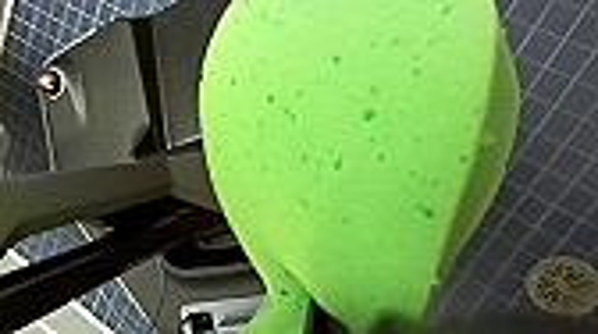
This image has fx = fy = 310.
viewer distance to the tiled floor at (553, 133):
23 in
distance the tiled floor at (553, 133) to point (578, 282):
12 in
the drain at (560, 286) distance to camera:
24 in
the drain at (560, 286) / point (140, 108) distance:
33 in
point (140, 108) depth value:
19 in
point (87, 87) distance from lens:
20 in
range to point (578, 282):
24 in
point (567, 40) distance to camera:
21 in
